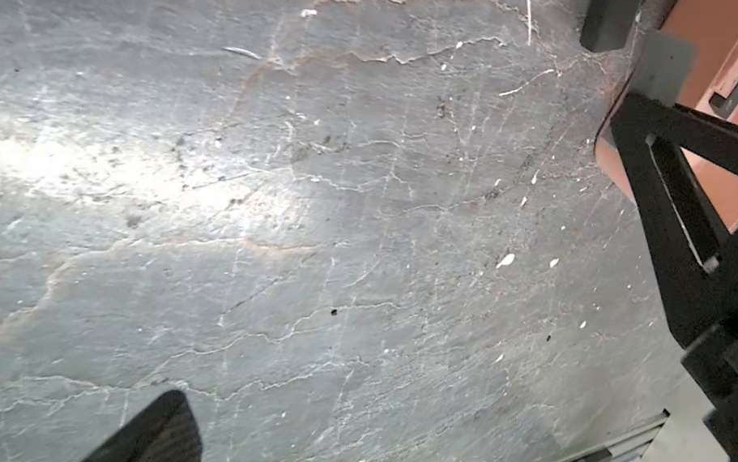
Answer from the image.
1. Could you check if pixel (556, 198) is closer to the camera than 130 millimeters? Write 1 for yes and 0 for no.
0
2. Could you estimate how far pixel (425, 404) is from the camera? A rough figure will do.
About 344 millimeters.
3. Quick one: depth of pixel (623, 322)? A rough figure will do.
It's roughly 470 millimeters from the lens.
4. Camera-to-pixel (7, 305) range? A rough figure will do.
Pixel (7, 305) sits about 172 millimeters away.
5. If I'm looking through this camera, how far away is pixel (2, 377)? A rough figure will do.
Approximately 186 millimeters.
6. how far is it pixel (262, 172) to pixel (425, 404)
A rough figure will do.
I'd say 206 millimeters.
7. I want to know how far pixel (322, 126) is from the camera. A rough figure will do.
It's 185 millimeters away.
